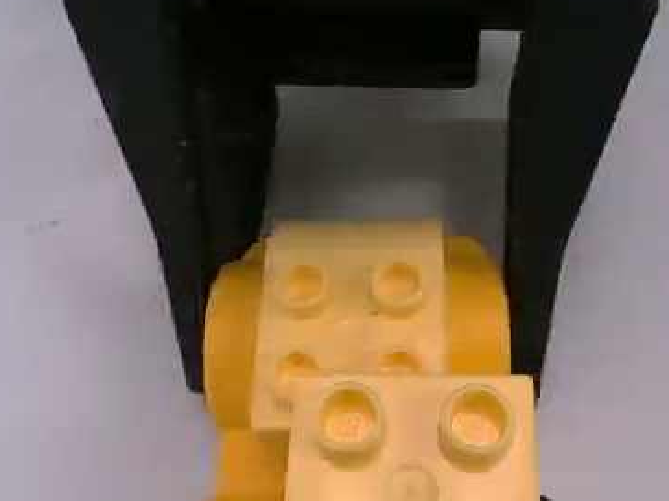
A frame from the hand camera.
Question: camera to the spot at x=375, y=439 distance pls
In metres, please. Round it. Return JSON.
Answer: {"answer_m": 0.09}

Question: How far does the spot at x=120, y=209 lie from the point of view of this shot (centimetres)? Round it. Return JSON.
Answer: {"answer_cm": 19}

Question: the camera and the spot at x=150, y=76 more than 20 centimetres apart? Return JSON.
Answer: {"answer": false}

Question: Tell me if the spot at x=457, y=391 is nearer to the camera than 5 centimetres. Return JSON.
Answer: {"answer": false}

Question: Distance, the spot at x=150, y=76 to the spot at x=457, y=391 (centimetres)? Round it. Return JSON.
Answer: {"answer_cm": 8}

